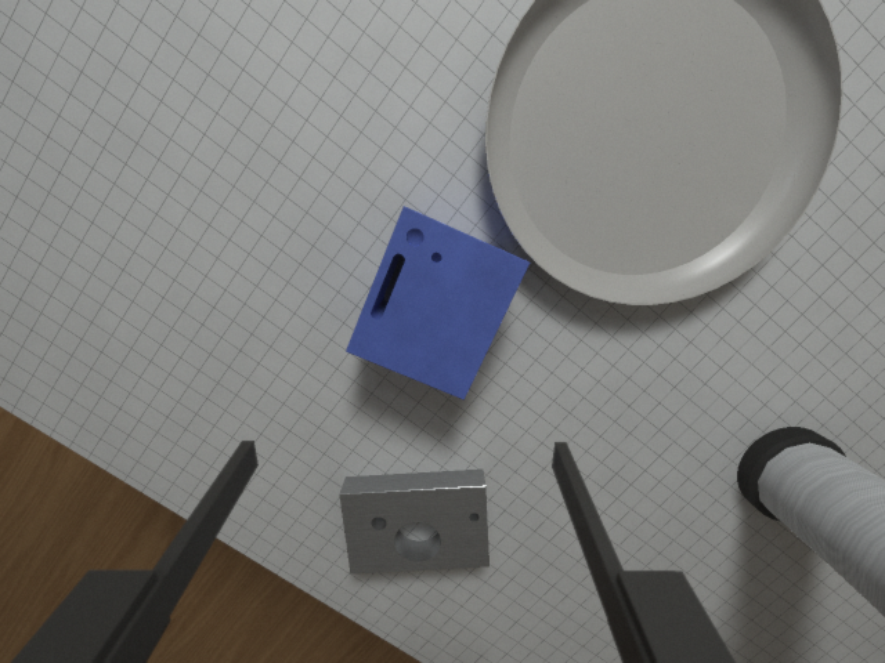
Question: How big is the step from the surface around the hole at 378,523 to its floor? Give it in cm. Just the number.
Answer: 1.3

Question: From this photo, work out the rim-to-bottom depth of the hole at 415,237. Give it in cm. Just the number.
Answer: 0.5

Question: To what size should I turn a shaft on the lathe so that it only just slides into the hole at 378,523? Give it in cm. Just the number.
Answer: 1.4

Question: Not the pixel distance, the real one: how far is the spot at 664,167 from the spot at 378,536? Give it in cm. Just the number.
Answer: 40.1

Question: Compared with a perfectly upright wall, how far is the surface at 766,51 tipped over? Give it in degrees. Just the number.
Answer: 89

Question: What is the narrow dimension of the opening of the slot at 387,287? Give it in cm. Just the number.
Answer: 0.9

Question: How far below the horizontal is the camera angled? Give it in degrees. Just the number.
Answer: 76

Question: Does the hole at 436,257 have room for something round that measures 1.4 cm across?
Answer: no

